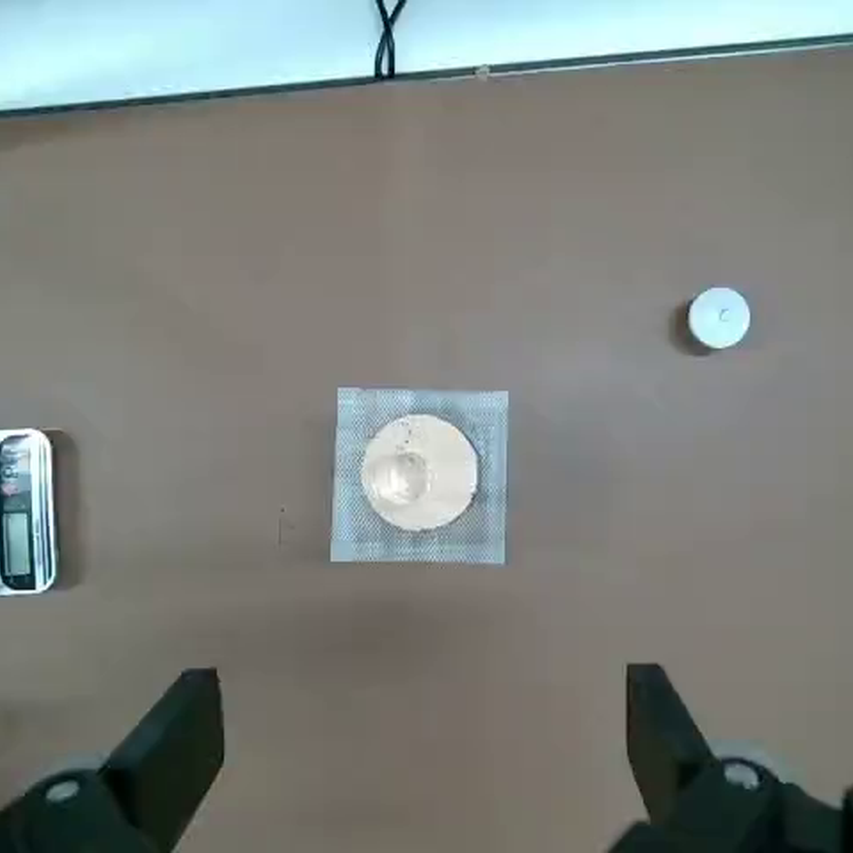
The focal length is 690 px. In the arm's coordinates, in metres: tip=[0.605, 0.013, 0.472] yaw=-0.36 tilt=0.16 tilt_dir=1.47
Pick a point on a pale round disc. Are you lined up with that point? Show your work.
Pale round disc: pixel (420, 462)
Going straight down, the gripper lands at: (478, 525)
Gap right in the image ≈ -0.040 m
Gap up in the image ≈ 0.045 m
Image right, in the arm's axes = (cos(yaw), sin(yaw)) = (cos(-0.36), sin(-0.36)) = (0.936, -0.352)
Image up, in the arm's axes = (-sin(yaw), cos(yaw)) = (0.352, 0.936)
Move = gap right × image right + gap up × image up = -0.040 × (0.936, -0.352) + 0.045 × (0.352, 0.936) = (-0.022, 0.056) m
Target = tip + move = (0.605, 0.013) + (-0.022, 0.056) = (0.583, 0.069) m
Length of the move = √((-0.022)² + 0.056²) = 0.060 m
Lined up (within 0.02 m)? 0.060 ≥ 0.02, so no
